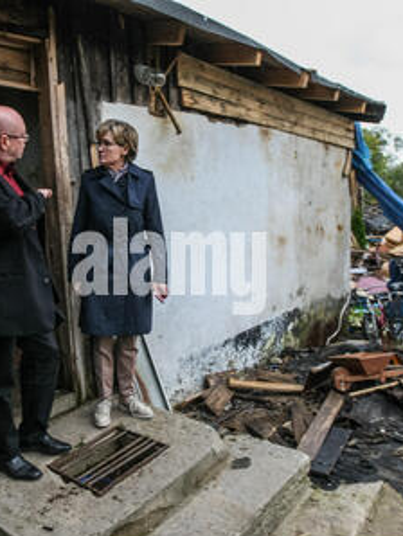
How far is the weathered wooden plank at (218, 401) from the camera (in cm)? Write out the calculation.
Endpoints: (218, 383), (218, 416)
Actual span: about 33.3 cm
Span in the image = 416 - 383 = 33 px
Focal length: about 460 px
Depth = focal length * actual span / span in the image = 460 * 33.3 / 33 = 464.2 cm
